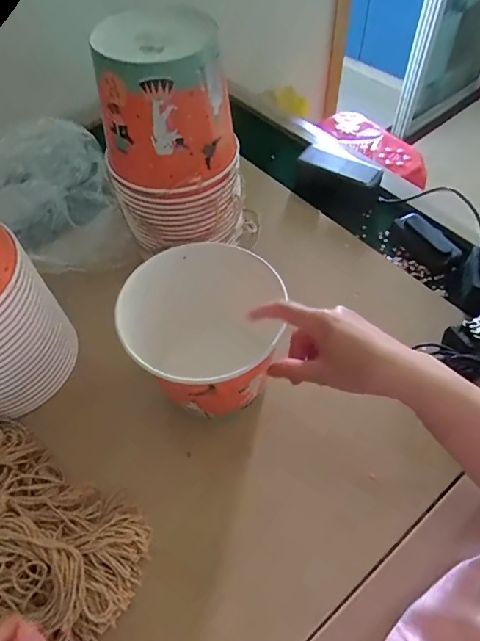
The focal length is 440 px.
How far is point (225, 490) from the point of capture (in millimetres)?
470

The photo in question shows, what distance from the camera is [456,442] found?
36.5 cm

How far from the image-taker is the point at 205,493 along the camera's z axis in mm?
470

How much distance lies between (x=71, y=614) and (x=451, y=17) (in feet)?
7.314

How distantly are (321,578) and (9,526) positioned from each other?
11.85 inches

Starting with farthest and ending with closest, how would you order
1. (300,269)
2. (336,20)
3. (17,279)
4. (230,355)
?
(336,20) > (300,269) > (230,355) > (17,279)

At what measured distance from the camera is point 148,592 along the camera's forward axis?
43.1 cm

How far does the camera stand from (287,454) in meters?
0.471

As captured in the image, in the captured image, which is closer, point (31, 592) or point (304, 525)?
point (31, 592)

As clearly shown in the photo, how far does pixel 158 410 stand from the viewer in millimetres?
491

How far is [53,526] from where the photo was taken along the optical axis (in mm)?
412

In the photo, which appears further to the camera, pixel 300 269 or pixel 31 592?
pixel 300 269

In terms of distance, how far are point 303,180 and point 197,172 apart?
28.0 cm

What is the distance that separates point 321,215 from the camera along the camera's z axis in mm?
674

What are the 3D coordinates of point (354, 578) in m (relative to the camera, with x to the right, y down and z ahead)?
(0.114, 0.255, 0.434)

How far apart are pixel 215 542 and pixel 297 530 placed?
0.284 feet

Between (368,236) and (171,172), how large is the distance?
335 millimetres

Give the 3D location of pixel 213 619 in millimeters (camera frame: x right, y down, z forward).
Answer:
(-26, 292, 428)

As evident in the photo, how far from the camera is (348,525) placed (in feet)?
1.481

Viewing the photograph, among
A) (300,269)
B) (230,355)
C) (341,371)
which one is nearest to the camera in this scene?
(341,371)

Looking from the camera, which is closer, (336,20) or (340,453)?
(340,453)

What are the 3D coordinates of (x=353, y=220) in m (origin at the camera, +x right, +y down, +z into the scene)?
(0.180, -0.158, 0.703)

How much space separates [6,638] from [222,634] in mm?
200
